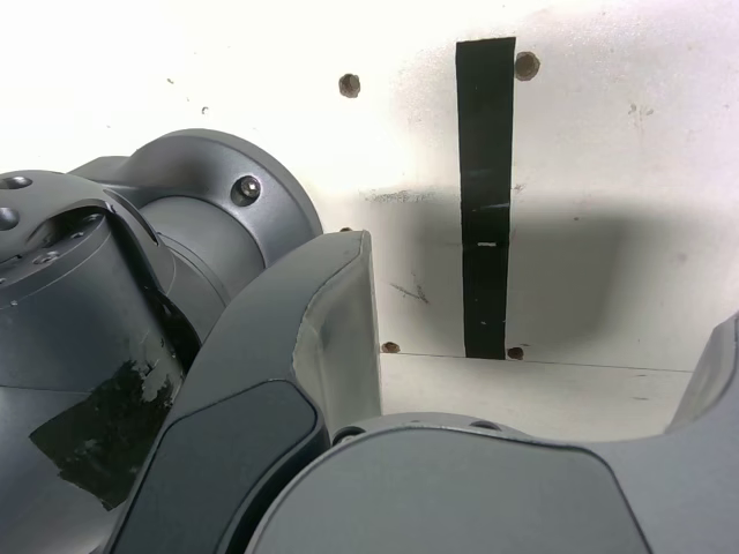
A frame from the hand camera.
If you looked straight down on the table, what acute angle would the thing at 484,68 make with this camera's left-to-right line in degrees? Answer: 82 deg
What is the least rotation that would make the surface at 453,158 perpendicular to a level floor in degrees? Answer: 90 deg
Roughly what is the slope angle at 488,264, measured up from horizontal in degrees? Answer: 0 deg
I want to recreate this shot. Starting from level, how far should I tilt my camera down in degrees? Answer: 53 deg
